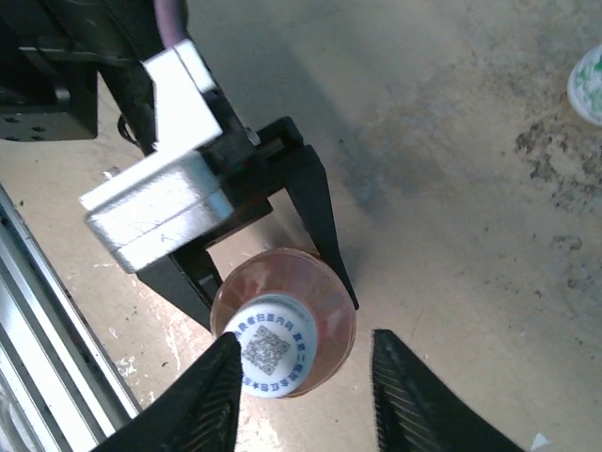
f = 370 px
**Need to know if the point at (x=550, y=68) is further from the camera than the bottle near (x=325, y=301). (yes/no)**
Yes

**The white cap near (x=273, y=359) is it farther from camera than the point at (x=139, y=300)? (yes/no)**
No

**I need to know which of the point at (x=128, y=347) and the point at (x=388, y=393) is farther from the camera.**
The point at (x=128, y=347) is the more distant one.

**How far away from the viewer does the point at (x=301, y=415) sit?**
Around 288 mm.

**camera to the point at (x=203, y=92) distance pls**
118 mm, roughly.

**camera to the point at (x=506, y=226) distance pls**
Somewhere near 294 mm.

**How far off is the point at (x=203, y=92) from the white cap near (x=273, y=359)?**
Somewhere around 89 mm.

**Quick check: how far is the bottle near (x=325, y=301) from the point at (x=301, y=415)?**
About 175 mm apart.

